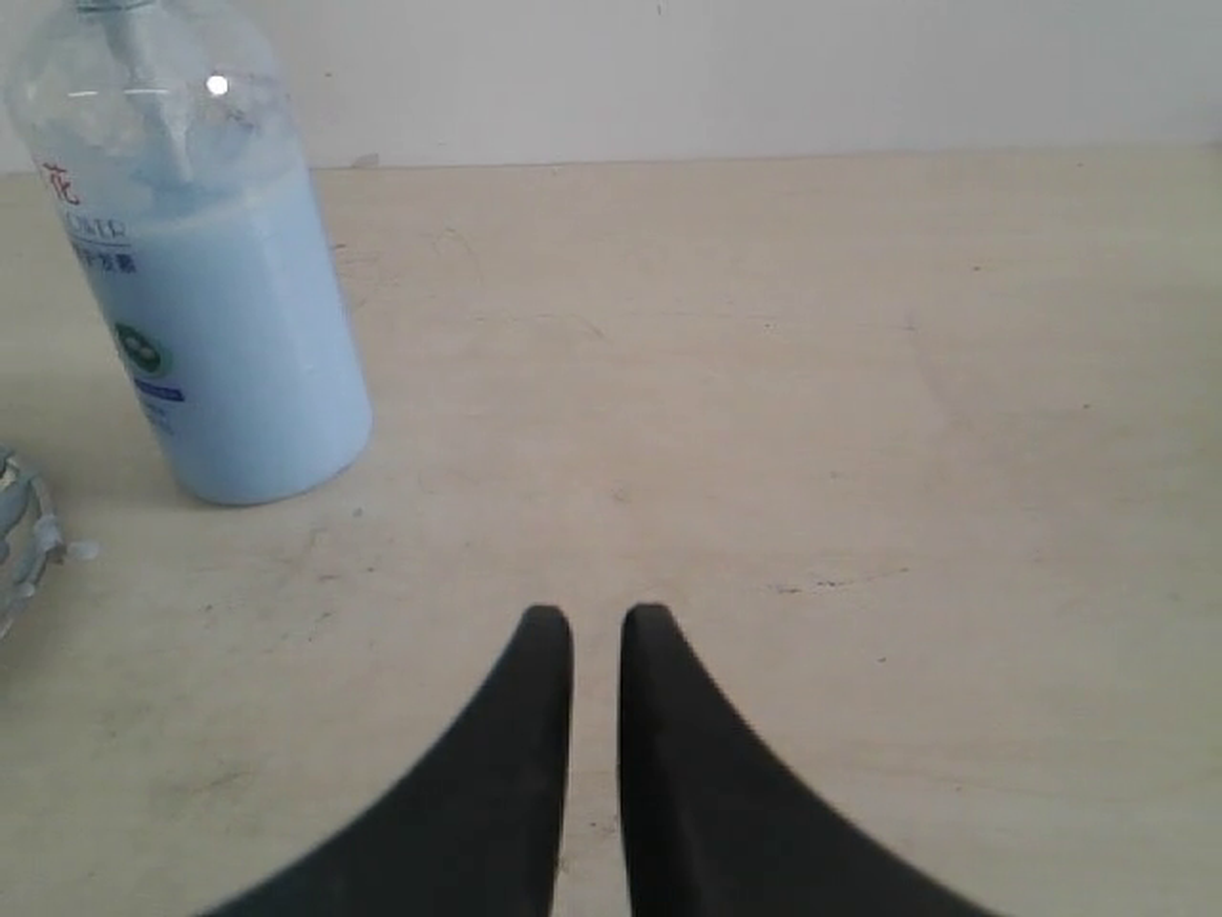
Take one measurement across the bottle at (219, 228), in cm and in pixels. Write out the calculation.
Real size ~ 8.5 cm
Edge pixels: (92, 286), (313, 186)
Size in pixels = sqrt((313 - 92)**2 + (286 - 186)**2) = 243 px
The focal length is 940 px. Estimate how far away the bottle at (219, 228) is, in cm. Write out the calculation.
Depth = focal length * real size / size in pixels = 940 * 8.5 / 243 = 32.9 cm
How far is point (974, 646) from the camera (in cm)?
31.6
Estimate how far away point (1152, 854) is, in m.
0.258
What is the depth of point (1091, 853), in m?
0.259
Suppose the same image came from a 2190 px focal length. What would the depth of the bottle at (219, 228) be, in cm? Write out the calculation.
Depth = focal length * real size / size in pixels = 2190 * 8.5 / 243 = 76.6 cm
